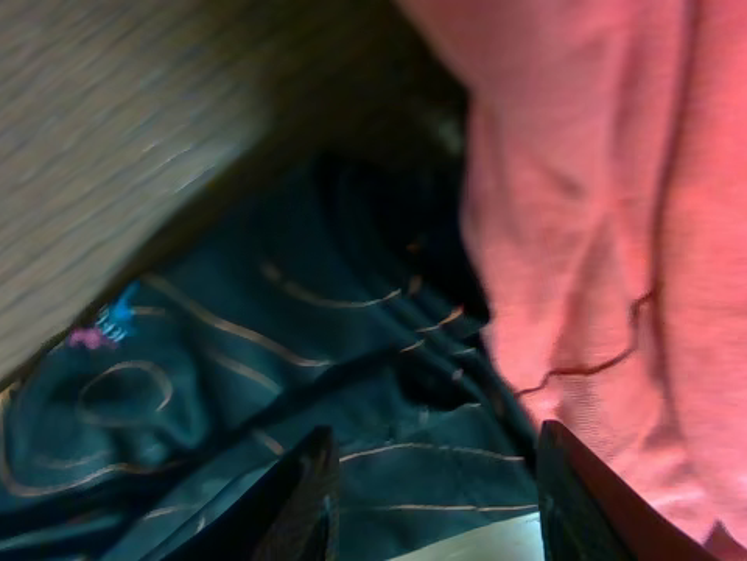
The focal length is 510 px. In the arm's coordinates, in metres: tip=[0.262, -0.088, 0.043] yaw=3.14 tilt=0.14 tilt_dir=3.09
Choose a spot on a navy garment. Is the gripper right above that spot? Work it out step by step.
Navy garment: pixel (299, 329)
Spot straight below the gripper: (413, 349)
Gap right in the picture ≈ -0.028 m
Gap up in the picture ≈ 0.005 m
Picture right, in the arm's axes = (cos(yaw), sin(yaw)) = (cos(3.14), sin(3.14)) = (-1.000, 0.002)
Picture up, in the arm's axes = (-sin(yaw), cos(yaw)) = (-0.002, -1.000)
Move = gap right * picture right + gap up * picture up = -0.028 * (-1.000, 0.002) + 0.005 * (-0.002, -1.000) = (0.028, -0.005) m
Target = tip + move = (0.262, -0.088) + (0.028, -0.005) = (0.290, -0.093) m
Length of the move = sqrt(0.028^2 + (-0.005)^2) = 0.028 m
Lined up (within 0.02 m)? 0.028 >= 0.02, so no
